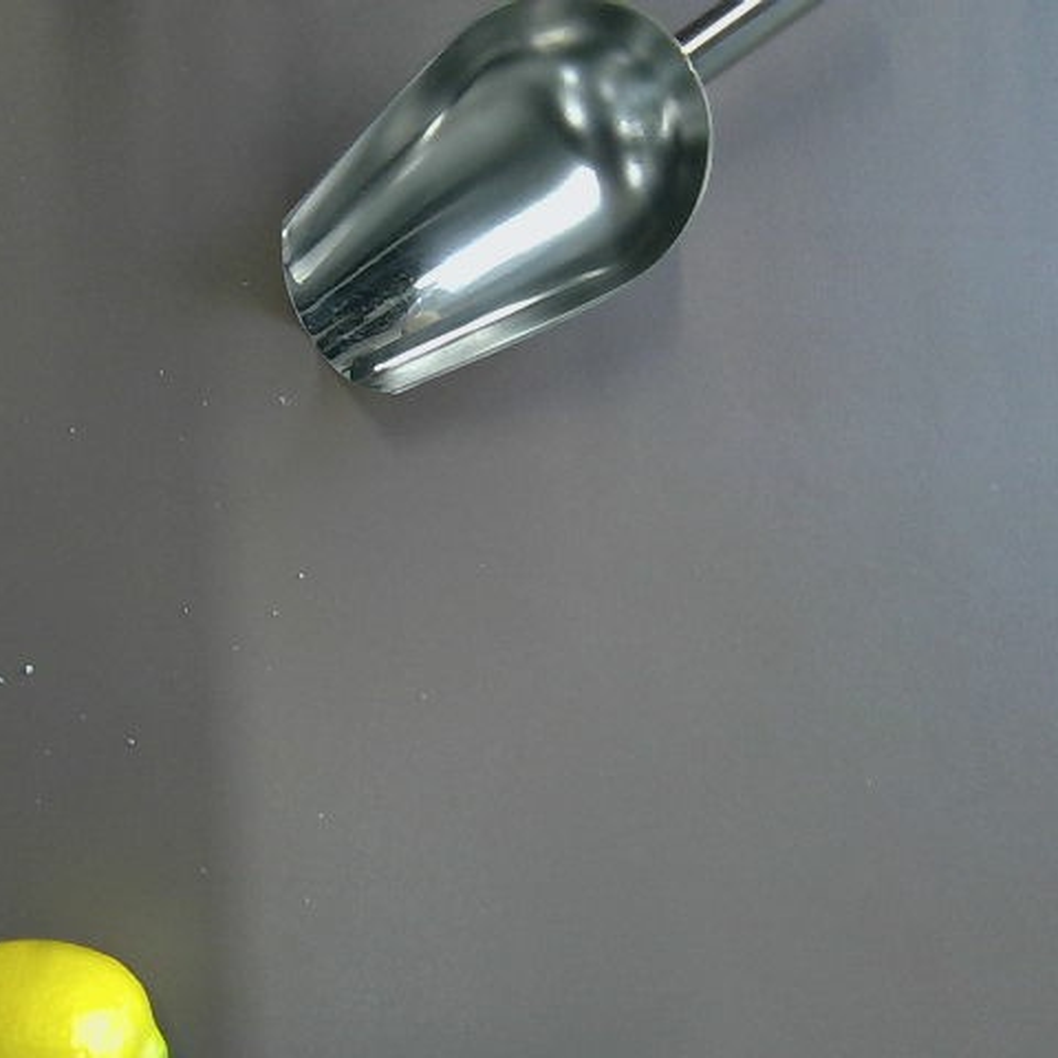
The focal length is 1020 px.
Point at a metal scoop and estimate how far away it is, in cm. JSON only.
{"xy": [534, 170], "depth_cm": 33.3}
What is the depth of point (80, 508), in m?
0.364
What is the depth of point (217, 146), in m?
0.361
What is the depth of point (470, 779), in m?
0.369
